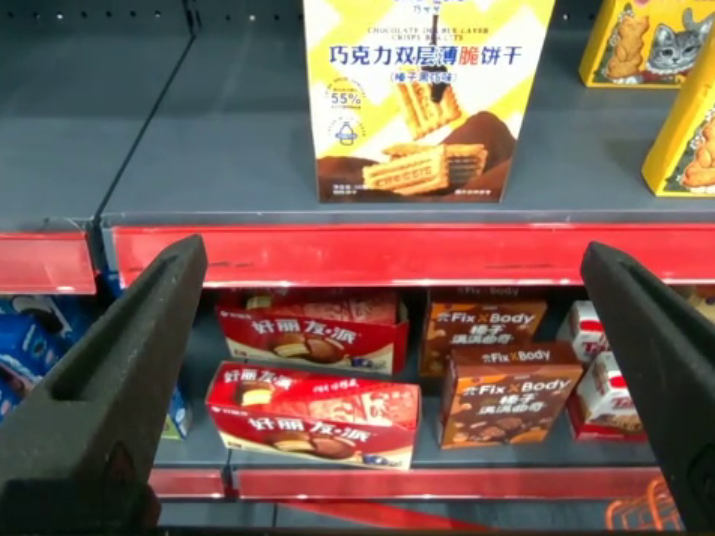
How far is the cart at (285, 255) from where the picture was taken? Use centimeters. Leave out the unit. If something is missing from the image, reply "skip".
skip
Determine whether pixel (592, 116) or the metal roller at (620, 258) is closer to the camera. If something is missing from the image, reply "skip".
skip
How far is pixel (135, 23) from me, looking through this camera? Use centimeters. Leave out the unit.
46.5
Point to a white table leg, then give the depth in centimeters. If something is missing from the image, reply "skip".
skip
